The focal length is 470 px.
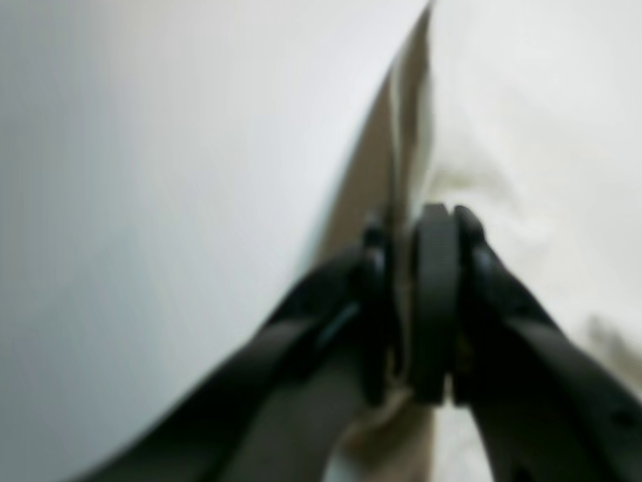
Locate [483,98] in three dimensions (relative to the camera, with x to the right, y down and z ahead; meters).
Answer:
(0.067, -0.059, 0.190)

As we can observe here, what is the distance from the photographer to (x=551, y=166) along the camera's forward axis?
0.188m

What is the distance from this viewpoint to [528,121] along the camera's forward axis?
0.626ft

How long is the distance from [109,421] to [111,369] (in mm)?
16

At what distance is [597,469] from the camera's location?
0.163 feet

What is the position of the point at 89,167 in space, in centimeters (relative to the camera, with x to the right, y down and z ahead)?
(-7.6, -2.4, 17.9)

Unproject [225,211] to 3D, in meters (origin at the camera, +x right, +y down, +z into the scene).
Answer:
(-0.033, -0.010, 0.178)

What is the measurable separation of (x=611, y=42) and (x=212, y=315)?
0.207m

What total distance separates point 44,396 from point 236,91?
0.120 meters

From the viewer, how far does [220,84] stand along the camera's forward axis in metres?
0.187

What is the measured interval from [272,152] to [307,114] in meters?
0.021

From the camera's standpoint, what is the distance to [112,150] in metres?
0.181

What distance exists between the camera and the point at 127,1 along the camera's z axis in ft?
0.623

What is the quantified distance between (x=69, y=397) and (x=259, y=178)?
9.3 cm

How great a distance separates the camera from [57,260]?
0.567ft

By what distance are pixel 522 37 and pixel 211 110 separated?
0.437 ft

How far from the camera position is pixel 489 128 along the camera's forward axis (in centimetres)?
18.6

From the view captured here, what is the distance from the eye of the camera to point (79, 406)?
16.4 centimetres
